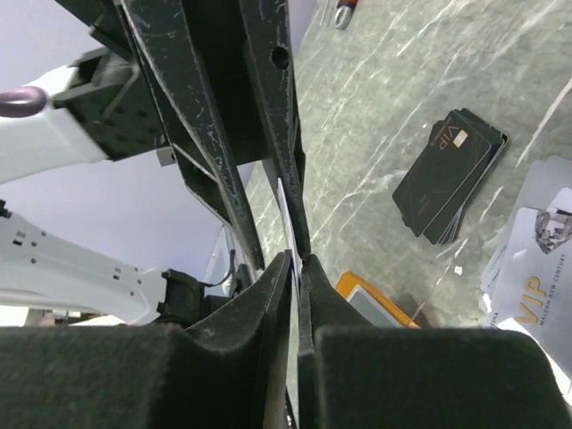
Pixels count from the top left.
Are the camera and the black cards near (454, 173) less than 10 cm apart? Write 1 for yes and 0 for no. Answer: 0
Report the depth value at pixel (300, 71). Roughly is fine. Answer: 62 cm.
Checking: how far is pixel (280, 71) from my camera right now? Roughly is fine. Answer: 16 cm.
